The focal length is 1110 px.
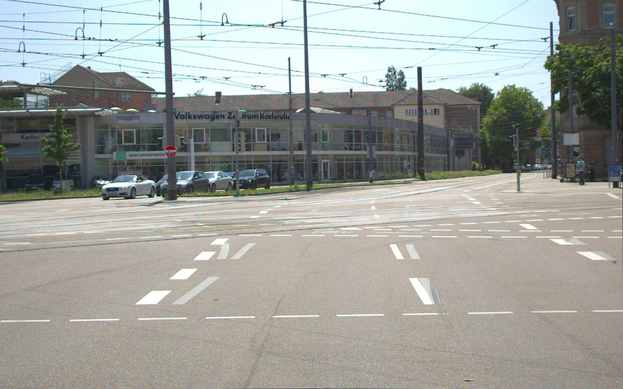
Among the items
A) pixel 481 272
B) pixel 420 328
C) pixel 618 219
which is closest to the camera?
pixel 420 328

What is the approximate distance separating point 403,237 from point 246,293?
31.9ft

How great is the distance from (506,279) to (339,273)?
250 cm

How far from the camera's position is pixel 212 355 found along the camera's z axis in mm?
9337

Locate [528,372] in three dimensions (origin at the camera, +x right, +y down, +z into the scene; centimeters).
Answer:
(170, 140, 862)

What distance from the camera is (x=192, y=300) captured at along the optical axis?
13599 millimetres

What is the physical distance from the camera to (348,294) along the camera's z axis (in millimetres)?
13748

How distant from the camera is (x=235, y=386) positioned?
7992 millimetres

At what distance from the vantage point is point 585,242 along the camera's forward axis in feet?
72.3

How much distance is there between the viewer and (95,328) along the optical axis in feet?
36.4

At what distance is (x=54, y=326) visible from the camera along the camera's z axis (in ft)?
36.6

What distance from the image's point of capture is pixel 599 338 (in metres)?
10.2

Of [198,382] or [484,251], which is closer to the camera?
[198,382]

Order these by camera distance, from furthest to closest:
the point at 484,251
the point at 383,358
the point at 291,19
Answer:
the point at 291,19 → the point at 484,251 → the point at 383,358

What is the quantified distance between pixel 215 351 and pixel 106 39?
24.6m

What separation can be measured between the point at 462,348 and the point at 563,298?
4.25 meters

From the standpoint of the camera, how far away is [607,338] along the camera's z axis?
10.3 metres

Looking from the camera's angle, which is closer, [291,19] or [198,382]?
[198,382]

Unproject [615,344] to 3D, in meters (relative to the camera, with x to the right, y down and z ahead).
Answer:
(2.75, 1.38, 10.00)

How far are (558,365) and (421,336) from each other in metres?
1.85

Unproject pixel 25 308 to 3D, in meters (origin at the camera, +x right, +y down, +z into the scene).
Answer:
(-3.25, 1.34, 12.72)

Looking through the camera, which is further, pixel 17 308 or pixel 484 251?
pixel 484 251

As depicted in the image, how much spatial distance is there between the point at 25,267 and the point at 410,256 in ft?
21.1
